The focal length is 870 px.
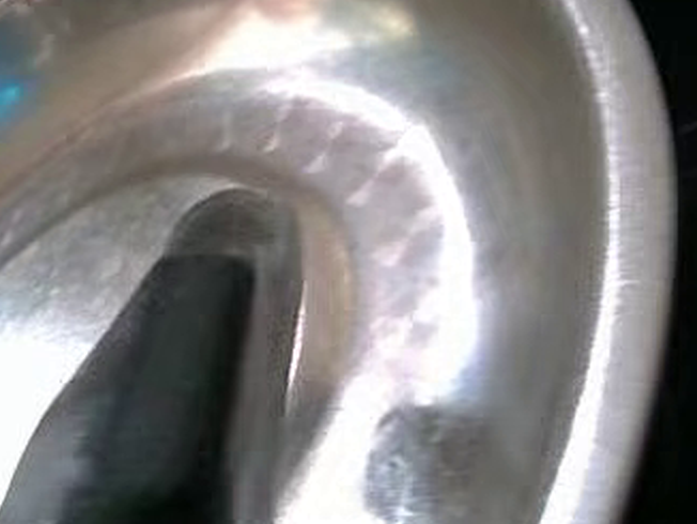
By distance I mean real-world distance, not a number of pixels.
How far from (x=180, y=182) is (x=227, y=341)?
0.11 m

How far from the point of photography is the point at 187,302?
0.233 feet

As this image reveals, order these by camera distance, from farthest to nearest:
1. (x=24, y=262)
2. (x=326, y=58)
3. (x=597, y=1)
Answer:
(x=24, y=262)
(x=326, y=58)
(x=597, y=1)

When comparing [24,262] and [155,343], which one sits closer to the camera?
[155,343]

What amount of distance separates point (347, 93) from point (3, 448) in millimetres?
88

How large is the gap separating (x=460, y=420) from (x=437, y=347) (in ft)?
0.04

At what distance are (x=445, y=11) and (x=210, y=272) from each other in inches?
2.90

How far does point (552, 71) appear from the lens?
0.335 feet

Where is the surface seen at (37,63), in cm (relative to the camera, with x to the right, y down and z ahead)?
(-7.3, -4.6, 19.5)

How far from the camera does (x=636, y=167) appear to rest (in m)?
0.08

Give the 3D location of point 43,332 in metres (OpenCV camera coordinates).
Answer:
(-0.060, 0.014, 0.168)

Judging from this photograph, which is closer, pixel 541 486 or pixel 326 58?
pixel 541 486

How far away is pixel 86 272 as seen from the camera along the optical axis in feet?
0.56

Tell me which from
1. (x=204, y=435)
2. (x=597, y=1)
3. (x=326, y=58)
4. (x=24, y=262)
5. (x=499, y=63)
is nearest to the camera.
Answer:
(x=204, y=435)

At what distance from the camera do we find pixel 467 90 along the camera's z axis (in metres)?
0.13

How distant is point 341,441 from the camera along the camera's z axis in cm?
11.7

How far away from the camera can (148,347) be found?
0.220 feet

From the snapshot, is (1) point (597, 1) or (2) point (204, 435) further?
(1) point (597, 1)

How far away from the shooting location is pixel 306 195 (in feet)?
0.50

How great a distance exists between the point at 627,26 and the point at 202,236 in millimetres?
50

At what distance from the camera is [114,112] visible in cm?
19.1

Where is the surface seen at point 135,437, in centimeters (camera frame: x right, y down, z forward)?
(-1.5, 1.2, 6.0)

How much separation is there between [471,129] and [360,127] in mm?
27
